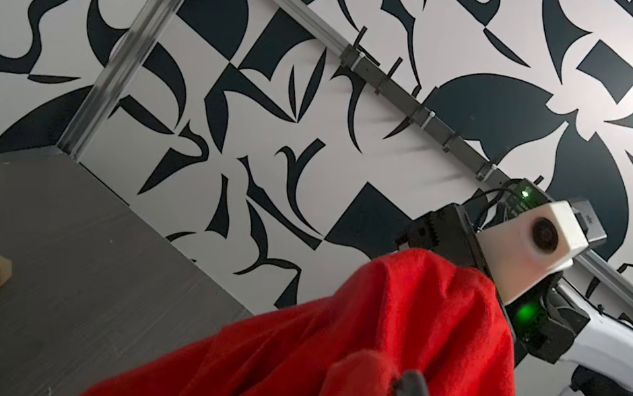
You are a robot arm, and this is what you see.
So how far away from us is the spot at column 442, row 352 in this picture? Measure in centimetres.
25.3 cm
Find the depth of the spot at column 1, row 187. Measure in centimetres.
73.0 cm
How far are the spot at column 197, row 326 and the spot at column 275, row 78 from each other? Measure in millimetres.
408 mm
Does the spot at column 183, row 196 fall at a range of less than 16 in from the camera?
no
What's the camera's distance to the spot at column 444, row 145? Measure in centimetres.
75.2 cm
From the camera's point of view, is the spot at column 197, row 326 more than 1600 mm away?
no
